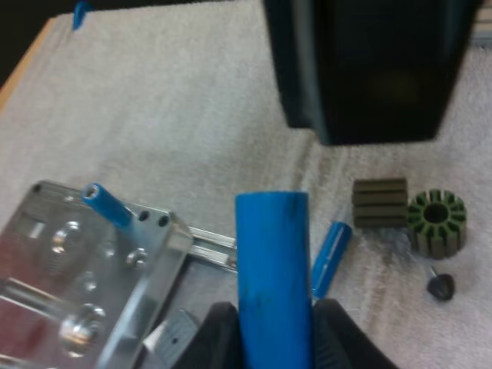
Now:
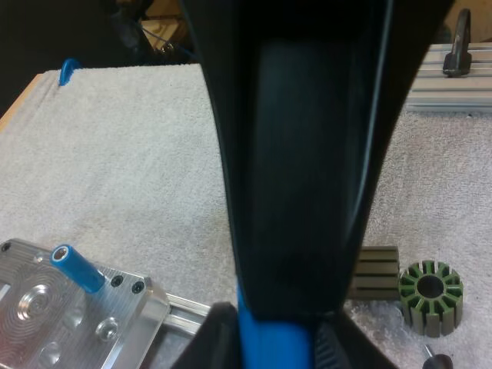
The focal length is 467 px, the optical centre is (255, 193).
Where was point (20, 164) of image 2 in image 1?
[42, 110]
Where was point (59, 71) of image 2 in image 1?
[72, 15]
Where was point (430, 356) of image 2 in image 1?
[434, 276]
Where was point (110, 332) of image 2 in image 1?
[139, 261]
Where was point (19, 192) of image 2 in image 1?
[43, 137]
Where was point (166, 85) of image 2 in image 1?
[178, 26]
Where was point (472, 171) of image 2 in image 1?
[482, 104]
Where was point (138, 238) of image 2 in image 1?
[160, 178]
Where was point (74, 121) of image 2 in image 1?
[90, 65]
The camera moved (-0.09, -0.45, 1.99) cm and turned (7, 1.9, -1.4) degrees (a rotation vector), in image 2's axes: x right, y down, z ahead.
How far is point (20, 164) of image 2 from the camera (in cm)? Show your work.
Same point in image 1: (42, 110)
Lens distortion: small
Without the rotation = (42, 110) rotated by (-7, -1.9, 1.4) degrees = (28, 162)
Disparity in x = 28 - 20 = 8 px, too small to triangulate
Depth by eye ≈ 62.1 cm
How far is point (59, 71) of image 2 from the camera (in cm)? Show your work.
Same point in image 1: (72, 15)
Lens distortion: small
Without the rotation = (72, 15) rotated by (-7, -1.9, 1.4) degrees = (65, 71)
Disparity in x = 65 - 59 = 6 px, too small to triangulate
Depth by eye ≈ 74.0 cm
